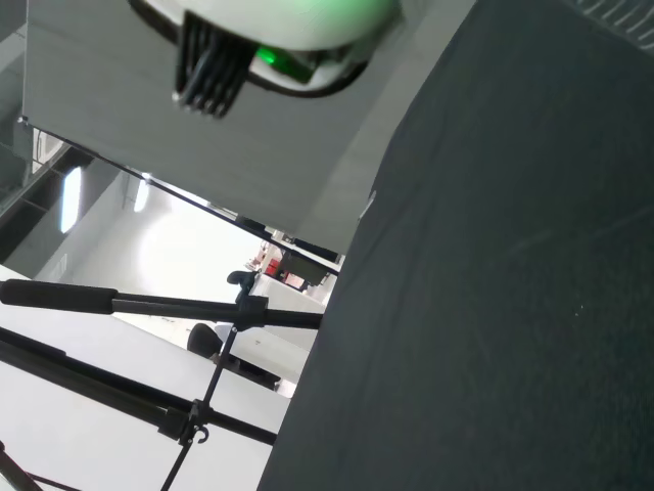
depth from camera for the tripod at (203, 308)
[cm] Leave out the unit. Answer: 72.2
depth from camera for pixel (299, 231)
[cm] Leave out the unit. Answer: 225.4
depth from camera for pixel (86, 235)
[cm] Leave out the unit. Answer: 739.9
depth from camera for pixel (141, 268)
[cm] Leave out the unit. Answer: 740.5
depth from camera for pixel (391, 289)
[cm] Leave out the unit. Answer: 43.6
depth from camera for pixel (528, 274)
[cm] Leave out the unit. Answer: 23.7
